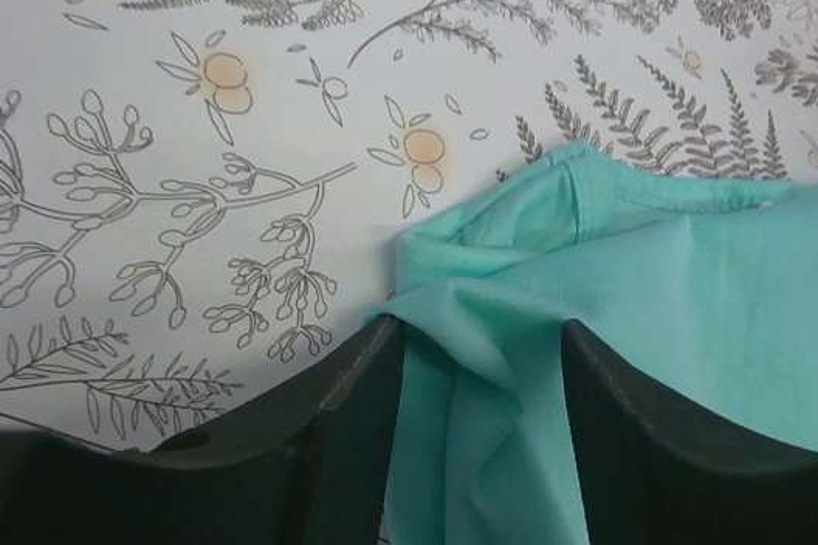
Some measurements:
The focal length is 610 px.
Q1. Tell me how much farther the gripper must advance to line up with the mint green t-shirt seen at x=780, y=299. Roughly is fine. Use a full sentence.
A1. Looking down the gripper's axis, the fingertips are behind the mint green t-shirt by 4 centimeters.

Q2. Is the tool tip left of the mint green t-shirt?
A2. Yes.

